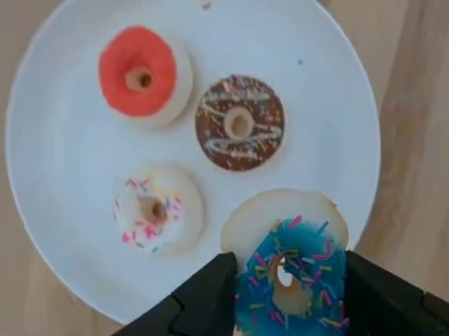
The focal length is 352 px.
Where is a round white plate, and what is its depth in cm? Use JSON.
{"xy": [62, 141], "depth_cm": 20.1}
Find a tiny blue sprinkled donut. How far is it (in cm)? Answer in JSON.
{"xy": [292, 287], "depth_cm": 9.7}
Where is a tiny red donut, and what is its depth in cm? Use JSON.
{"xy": [140, 74], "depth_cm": 18.0}
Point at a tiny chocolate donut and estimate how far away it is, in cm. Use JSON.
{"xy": [240, 122], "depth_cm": 18.0}
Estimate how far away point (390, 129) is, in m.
0.188
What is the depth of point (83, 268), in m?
0.204
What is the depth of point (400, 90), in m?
0.185
